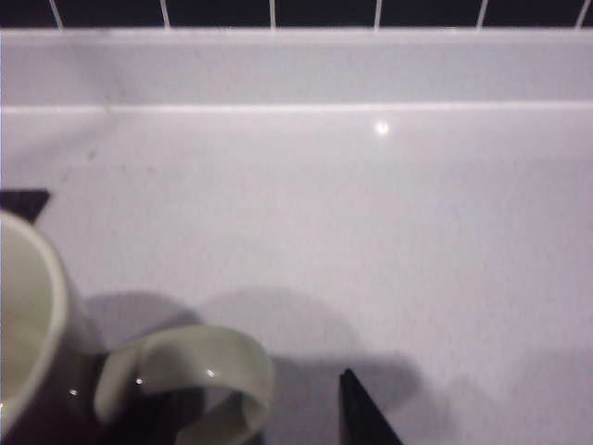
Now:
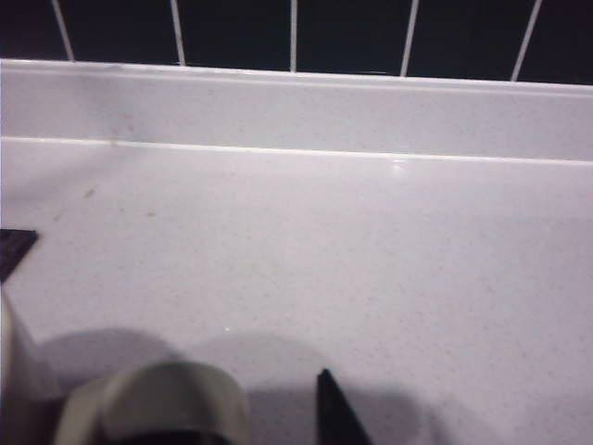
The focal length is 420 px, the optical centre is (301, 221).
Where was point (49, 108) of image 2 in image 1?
[43, 77]
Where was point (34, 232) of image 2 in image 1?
[46, 191]
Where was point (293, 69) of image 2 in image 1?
[273, 26]
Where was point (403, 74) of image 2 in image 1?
[376, 27]
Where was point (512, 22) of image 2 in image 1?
out of view
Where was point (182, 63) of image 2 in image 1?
[167, 27]
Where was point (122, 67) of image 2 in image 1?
[110, 33]
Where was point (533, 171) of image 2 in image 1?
[500, 115]
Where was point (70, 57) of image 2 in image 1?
[60, 26]
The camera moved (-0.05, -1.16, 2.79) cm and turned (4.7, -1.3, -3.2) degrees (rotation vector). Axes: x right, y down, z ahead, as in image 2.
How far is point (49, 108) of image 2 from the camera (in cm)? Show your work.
Match in image 1: (43, 77)
Lens distortion: small
Without the rotation = (43, 77) rotated by (-4.7, 1.3, 3.2) degrees = (69, 103)
Parallax in x = 69 - 49 = 20 px
Pixels from centre = 69 - 301 = -232 px
Depth = (focal length * move right - pixels from centre * move ahead) / parallax = (420 * (-0.05) - (-232) * 2.79) / 20 = (-21 - (-647.28)) / 20 = 626.28 / 20 = 31.3 cm
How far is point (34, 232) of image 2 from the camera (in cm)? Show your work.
Match in image 1: (46, 191)
Lens distortion: small
Without the rotation = (46, 191) rotated by (-4.7, 1.3, 3.2) degrees = (61, 212)
Parallax in x = 61 - 34 = 27 px
Pixels from centre = 61 - 301 = -240 px
Depth = (focal length * move right - pixels from centre * move ahead) / parallax = (420 * (-0.05) - (-240) * 2.79) / 27 = (-21 - (-669.6)) / 27 = 648.6 / 27 = 24.0 cm
